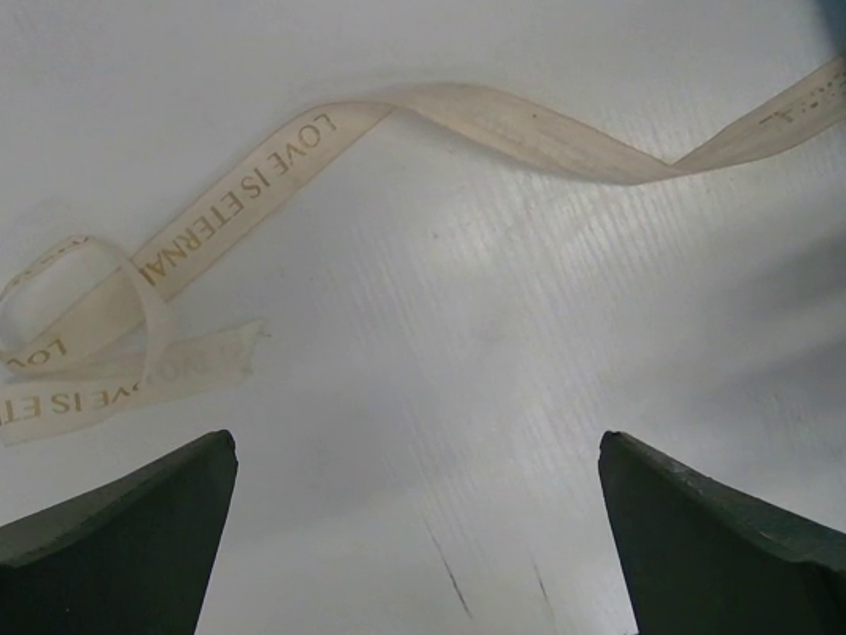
What is the projected distance from the fingertips to the cream printed ribbon along the approach direction?

8.5 centimeters

For alignment with the cream printed ribbon, would you move the gripper left or right?

Left

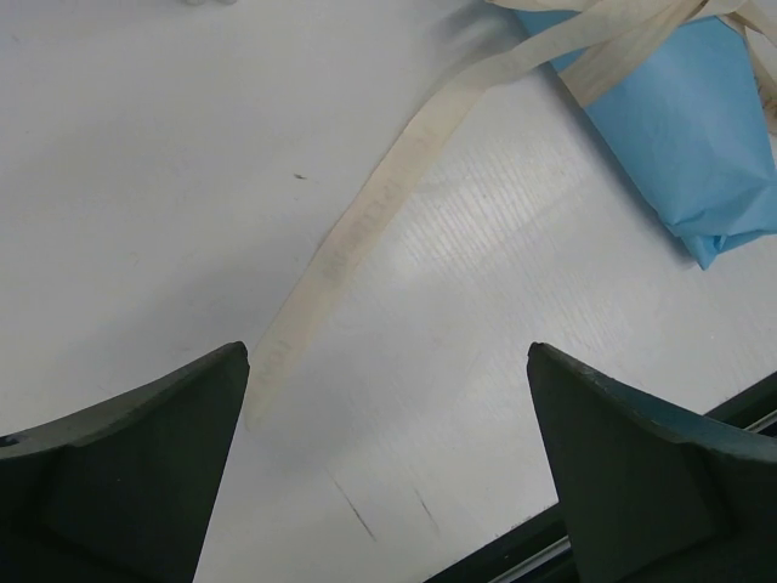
What is the projected distance from the fingertips to the blue wrap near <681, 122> along the approach direction?

15.5 centimeters

For alignment with the blue wrap, would you move the gripper left or right?

Right

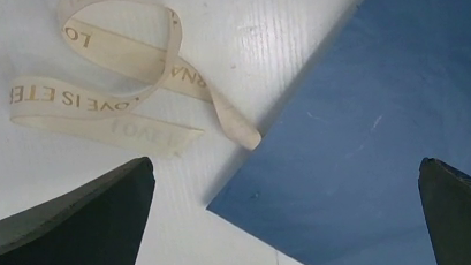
What is the projected distance from the fingertips to the cream printed ribbon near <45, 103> along the approach direction?

9.0 centimeters

For alignment with the cream printed ribbon, would you move the gripper left or right?

Left

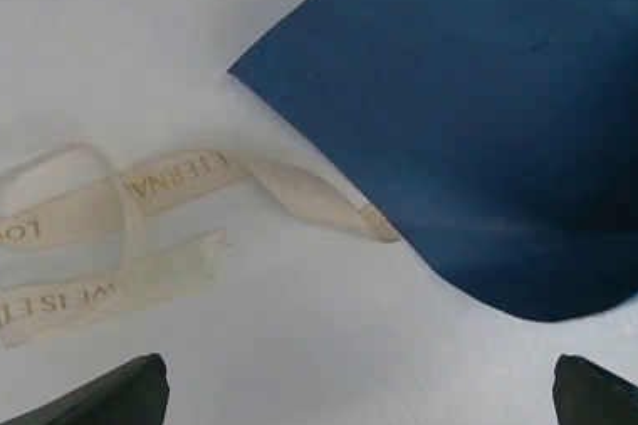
What is the projected distance from the fingertips to the cream printed ribbon near <27, 313> along the approach direction?

11.4 centimeters

For alignment with the cream printed ribbon near <27, 313>, would you move the gripper left or right?

Left

